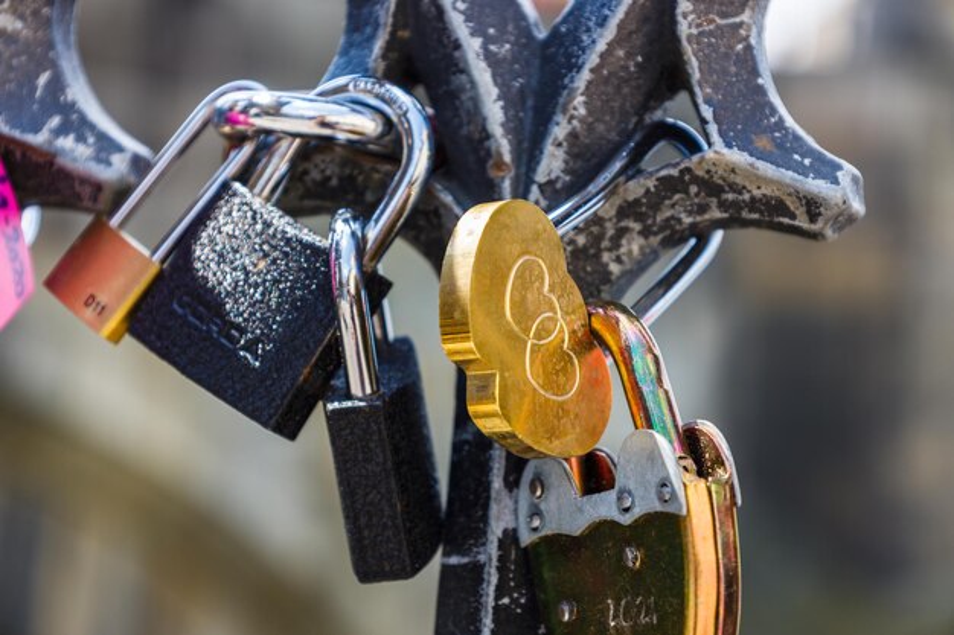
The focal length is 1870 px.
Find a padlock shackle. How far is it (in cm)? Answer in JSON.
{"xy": [625, 174], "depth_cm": 32.6}
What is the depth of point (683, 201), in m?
0.323
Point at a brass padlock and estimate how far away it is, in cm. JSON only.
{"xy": [118, 255], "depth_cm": 34.0}
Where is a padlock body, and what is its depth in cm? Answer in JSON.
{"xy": [249, 311], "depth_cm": 32.2}
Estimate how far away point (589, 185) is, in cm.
32.9
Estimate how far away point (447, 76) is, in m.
0.337
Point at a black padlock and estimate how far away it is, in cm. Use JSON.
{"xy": [380, 433], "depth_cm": 31.4}
